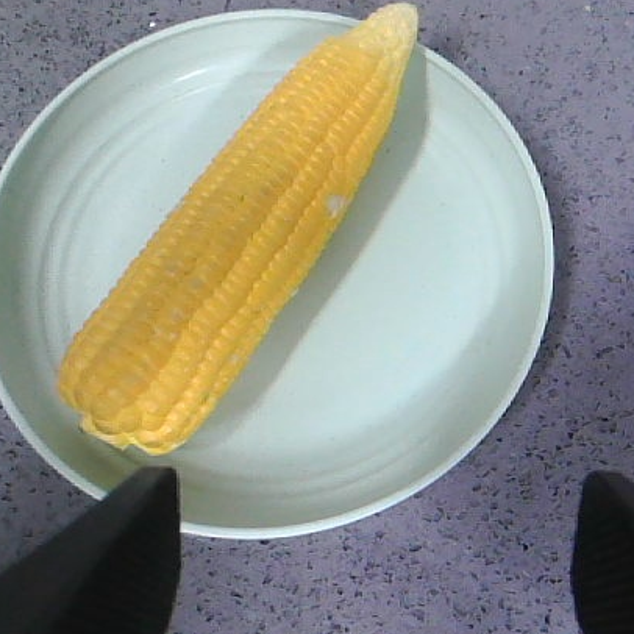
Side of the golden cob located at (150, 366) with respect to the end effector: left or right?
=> left
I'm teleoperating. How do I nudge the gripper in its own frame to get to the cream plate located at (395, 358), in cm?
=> right: 0.6 cm, then down: 3.6 cm, then forward: 14.9 cm
